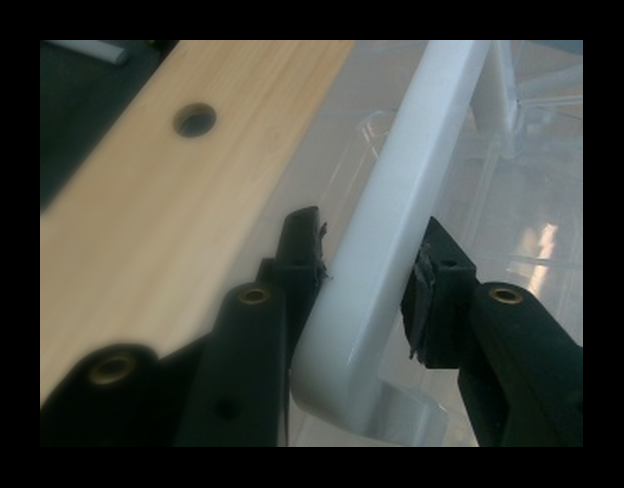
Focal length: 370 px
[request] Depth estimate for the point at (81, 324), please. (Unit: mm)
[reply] 341
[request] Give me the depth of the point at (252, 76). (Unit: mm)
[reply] 440
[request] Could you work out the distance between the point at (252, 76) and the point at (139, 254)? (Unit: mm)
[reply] 243
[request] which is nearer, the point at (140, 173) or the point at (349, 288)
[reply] point at (349, 288)
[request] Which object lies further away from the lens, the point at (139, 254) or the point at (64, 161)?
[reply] point at (64, 161)
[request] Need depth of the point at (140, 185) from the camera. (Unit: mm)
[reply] 393
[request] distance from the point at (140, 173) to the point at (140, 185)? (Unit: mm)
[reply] 15
